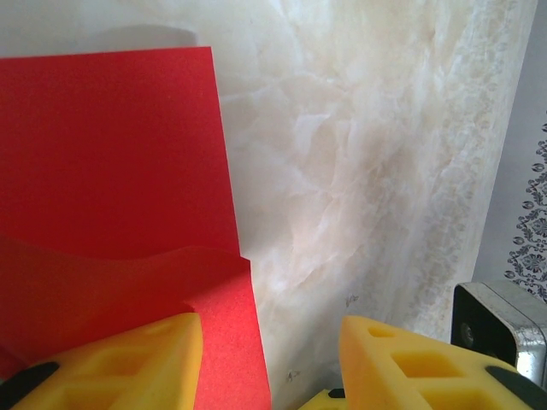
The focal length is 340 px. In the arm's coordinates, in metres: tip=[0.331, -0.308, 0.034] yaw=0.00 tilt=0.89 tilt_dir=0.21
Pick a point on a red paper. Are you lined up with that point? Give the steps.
Red paper: pixel (114, 166)
Going straight down, the gripper lands at: (233, 310)
Offset right in the picture ≈ -0.030 m
Offset up in the picture ≈ 0.048 m
Picture right, in the arm's axes = (cos(yaw), sin(yaw)) = (cos(0.00), sin(0.00)) = (1.000, 0.000)
Picture up, in the arm's axes = (-sin(yaw), cos(yaw)) = (0.000, 1.000)
Move = offset right · picture right + offset up · picture up = -0.030 · (1.000, 0.000) + 0.048 · (0.000, 1.000) = (-0.030, 0.048) m
Goal = tip + move = (0.331, -0.308) + (-0.030, 0.048) = (0.301, -0.260) m
Length of the move = √((-0.030)² + 0.048²) = 0.057 m
Lined up (within 0.02 m)? 0.057 ≥ 0.02, so no
